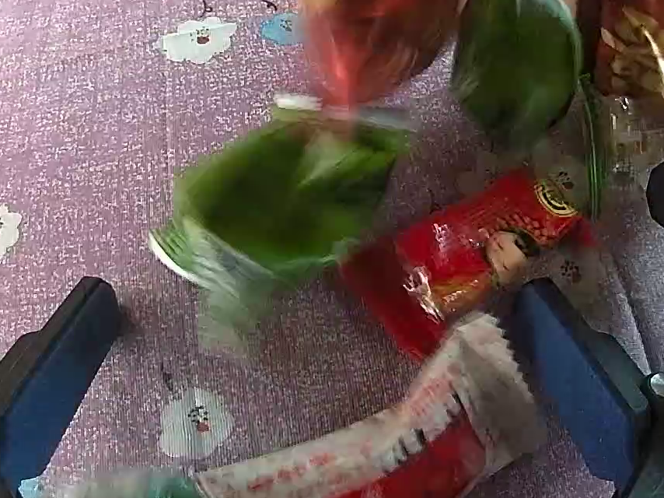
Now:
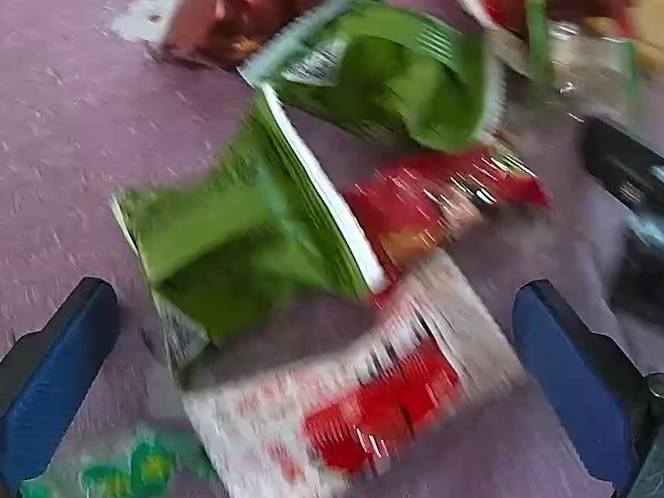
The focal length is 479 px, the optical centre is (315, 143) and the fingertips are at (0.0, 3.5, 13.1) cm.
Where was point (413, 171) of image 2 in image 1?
[461, 219]
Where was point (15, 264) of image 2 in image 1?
[36, 279]
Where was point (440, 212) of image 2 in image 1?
[487, 260]
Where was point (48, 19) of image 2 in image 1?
[94, 32]
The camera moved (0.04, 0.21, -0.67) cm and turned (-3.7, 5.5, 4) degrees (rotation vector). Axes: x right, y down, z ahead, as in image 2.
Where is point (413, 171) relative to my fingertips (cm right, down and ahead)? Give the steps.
In image 1: (461, 219)
Lens distortion: small
With the camera's turn undone = (461, 219) rotated by (3.7, -5.5, -4) degrees = (415, 178)
Parallax in y = 178 − 171 = 7 px, too small to triangulate
Estimated depth ≈ 11.7 cm
Right of the camera = (x − centre x) × depth ÷ focal length = (413 − 315) × 11.7 ÷ 479 = 2.4 cm
Down from the camera = (y − centre y) × depth ÷ focal length = (171 − 143) × 11.7 ÷ 479 = 0.7 cm
From the fingertips = (right, down, depth) − fingertips = (2.4, 0.7, 11.7) − (0.0, 3.5, 13.1) = (2.4, -2.8, -1.4) cm
Between the fingers? no
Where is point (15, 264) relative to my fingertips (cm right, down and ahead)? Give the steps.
In image 1: (36, 279)
Lens distortion: too large to triangulate
Estimated depth ≈ 11.4 cm
Right of the camera ≈ -8.6 cm
Down from the camera ≈ 3.5 cm
From the fingertips = (right, down, depth) − fingertips = (-8.6, 3.5, 11.4) − (0.0, 3.5, 13.1) = (-8.6, 0.0, -1.7) cm
Between the fingers? no
